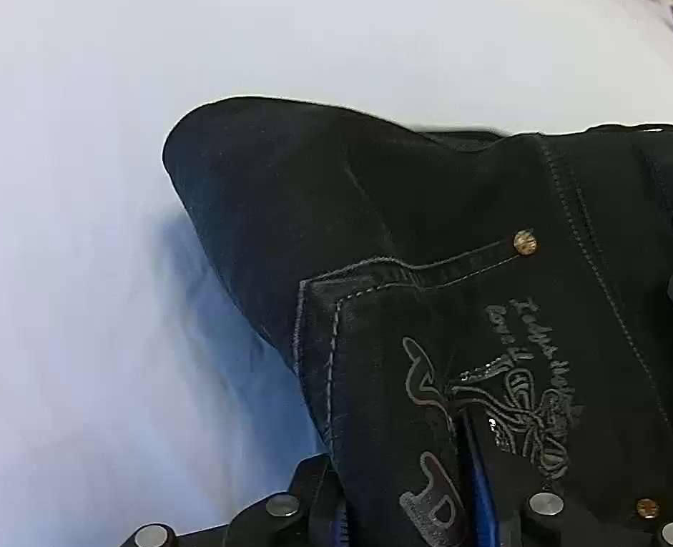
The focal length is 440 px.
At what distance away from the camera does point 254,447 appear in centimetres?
15.7

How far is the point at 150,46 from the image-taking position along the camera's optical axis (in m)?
0.236

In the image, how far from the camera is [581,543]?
0.184 feet

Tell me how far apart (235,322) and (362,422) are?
0.095 metres

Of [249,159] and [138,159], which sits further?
[138,159]

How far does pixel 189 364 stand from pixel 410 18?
1.006 ft

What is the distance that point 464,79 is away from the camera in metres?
0.295

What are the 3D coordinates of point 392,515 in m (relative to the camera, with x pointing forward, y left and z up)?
(0.084, -0.010, -0.051)

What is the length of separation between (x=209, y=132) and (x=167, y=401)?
10.0cm

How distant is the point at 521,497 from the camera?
0.075 metres

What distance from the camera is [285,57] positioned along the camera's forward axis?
0.256 meters

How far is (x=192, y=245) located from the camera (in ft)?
0.613

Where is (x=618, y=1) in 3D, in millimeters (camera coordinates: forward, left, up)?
(583, -484, 528)

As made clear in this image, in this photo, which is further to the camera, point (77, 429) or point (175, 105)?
point (175, 105)

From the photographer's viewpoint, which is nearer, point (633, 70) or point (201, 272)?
point (201, 272)

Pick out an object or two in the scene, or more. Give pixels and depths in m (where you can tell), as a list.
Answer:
- black pants [427, 290]
- white bed [69, 147]: 0.194 m

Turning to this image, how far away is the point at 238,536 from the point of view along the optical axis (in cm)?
6.9

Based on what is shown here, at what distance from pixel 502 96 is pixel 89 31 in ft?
0.991
